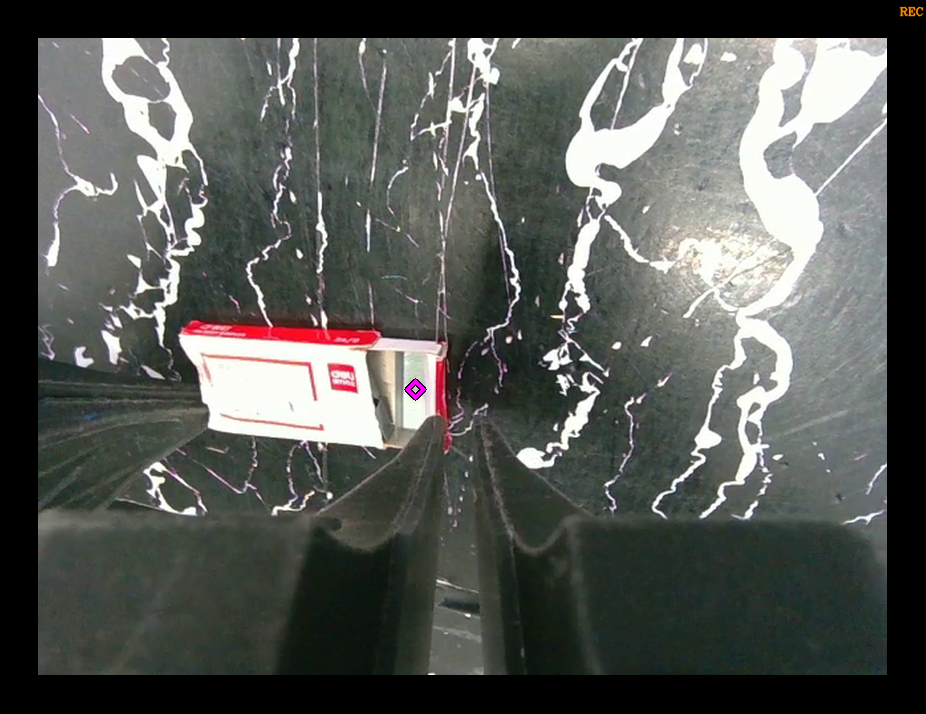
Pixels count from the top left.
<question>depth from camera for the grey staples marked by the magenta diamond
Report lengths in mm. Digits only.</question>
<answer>167</answer>
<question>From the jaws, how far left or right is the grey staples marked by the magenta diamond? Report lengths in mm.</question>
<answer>left 14</answer>
